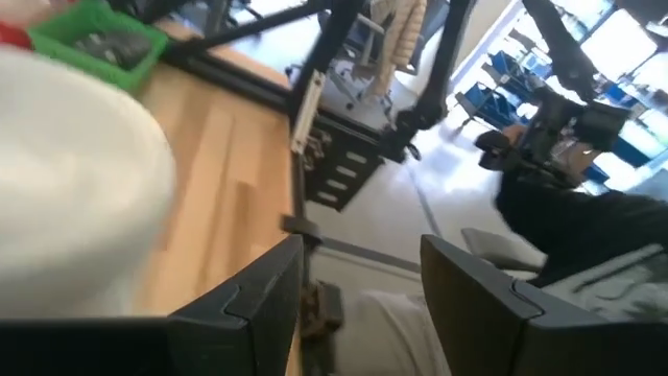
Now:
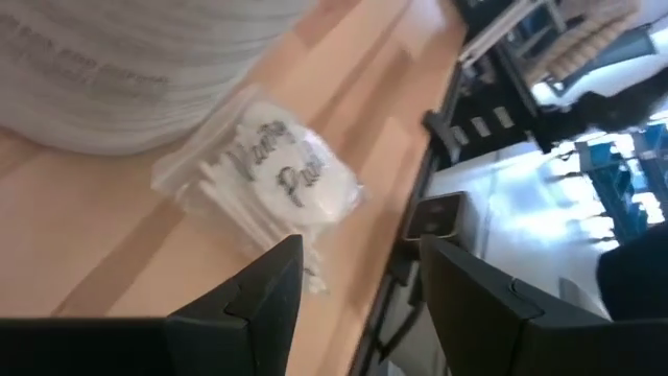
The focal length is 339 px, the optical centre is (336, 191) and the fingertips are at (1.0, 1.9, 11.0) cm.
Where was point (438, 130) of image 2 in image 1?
[299, 228]
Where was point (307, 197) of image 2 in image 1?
out of view
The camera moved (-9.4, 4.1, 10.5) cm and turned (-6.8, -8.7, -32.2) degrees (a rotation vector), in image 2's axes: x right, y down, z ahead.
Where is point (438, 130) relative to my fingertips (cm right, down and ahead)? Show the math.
In image 1: (299, 228)
Lens distortion: small
Without the rotation = (299, 228) rotated by (6.8, 8.7, 32.2) degrees = (345, 178)
Parallax in x = 345 − 438 = -93 px
Pixels from centre = 345 − 336 = 9 px
Depth = (focal length × move right − pixels from centre × move ahead) / parallax = (339 × (-9.4) − 9 × 10.5) / (-93) = (-3186.6 − 94.5) / (-93) = -3281.1 / (-93) = 35.3 cm
Right of the camera = (x − centre x) × depth / focal length = (438 − 336) × 35.3 / 339 = 10.6 cm
Down from the camera = (y − centre y) × depth / focal length = (130 − 191) × 35.3 / 339 = -6.4 cm
Offset = (right, down, depth) − fingertips = (10.6, -6.4, 35.3) − (1.0, 1.9, 11.0) = (9.6, -8.3, 24.3) cm
Between the fingers? no
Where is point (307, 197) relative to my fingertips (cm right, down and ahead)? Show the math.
In image 1: out of view, so can't triangulate
Depth ≈ 16.8 cm
Right of the camera = (x − centre x) × depth / focal length = (307 − 336) × 16.8 / 339 = -1.4 cm
Down from the camera = (y − centre y) × depth / focal length = (197 − 191) × 16.8 / 339 = 0.3 cm
Offset = (right, down, depth) − fingertips = (-1.4, 0.3, 16.8) − (1.0, 1.9, 11.0) = (-2.4, -1.6, 5.8) cm
Between the fingers? no
